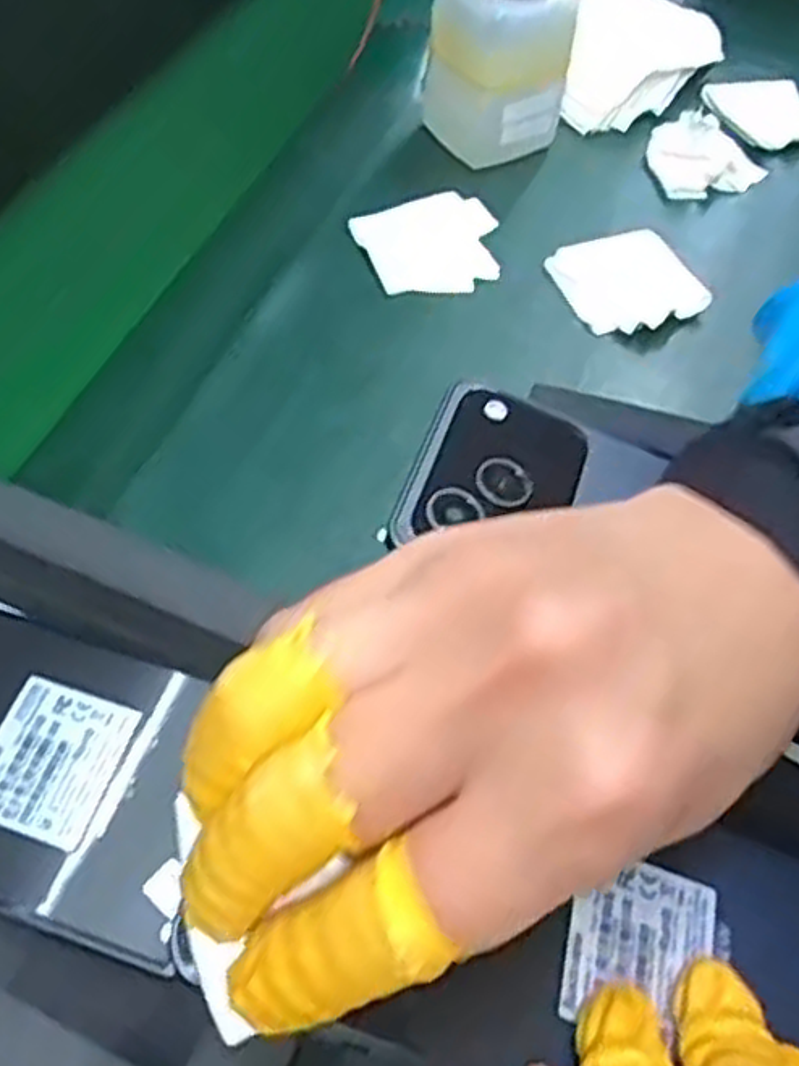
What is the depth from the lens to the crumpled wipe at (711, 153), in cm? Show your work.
Edges: (646, 169), (766, 170)
Physical span across the view ≈ 5.7 cm
Span in the image = sqrt((766 - 646)^2 + (170 - 169)^2) = 120 px
Focal length ≈ 1020 px
Depth = focal length * physical span / span in the image = 1020 * 5.7 / 120 = 48.5 cm
